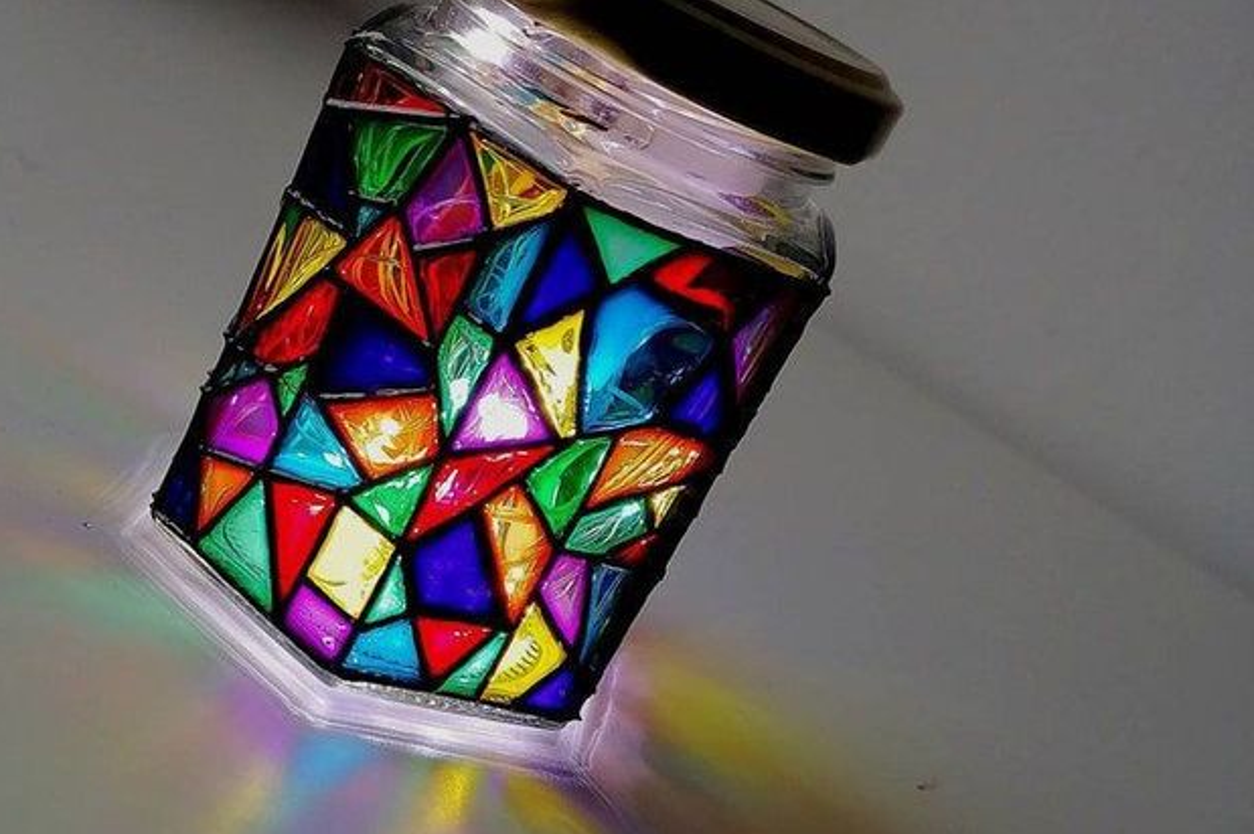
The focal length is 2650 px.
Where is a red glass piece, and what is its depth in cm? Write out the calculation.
Position in the image: (471, 482)
Endpoints: (412, 525), (547, 444)
Size in pixels = √((547 - 412)² + (525 - 444)²) = 157 px
Real size ≈ 2.0 cm
Depth = focal length · real size / size in pixels = 2650 · 2.0 / 157 = 33.8 cm
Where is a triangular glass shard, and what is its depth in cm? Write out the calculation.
Position in the image: (244, 547)
Endpoints: (240, 501), (252, 602)
Size in pixels = √((252 - 240)² + (602 - 501)²) = 102 px
Real size ≈ 1.3 cm
Depth = focal length · real size / size in pixels = 2650 · 1.3 / 102 = 33.8 cm
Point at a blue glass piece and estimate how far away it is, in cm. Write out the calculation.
Position in the image: (637, 359)
Endpoints: (590, 430), (667, 306)
Size in pixels = √((667 - 590)² + (430 - 306)²) = 146 px
Real size ≈ 1.8 cm
Depth = focal length · real size / size in pixels = 2650 · 1.8 / 146 = 32.7 cm
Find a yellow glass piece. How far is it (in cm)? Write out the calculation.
Position in the image: (517, 547)
Endpoints: (511, 486), (517, 618)
Size in pixels = √((517 - 511)² + (618 - 486)²) = 132 px
Real size ≈ 1.7 cm
Depth = focal length · real size / size in pixels = 2650 · 1.7 / 132 = 34.1 cm
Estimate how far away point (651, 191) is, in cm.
32.9
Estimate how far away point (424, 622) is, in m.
0.342
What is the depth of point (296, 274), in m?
0.349
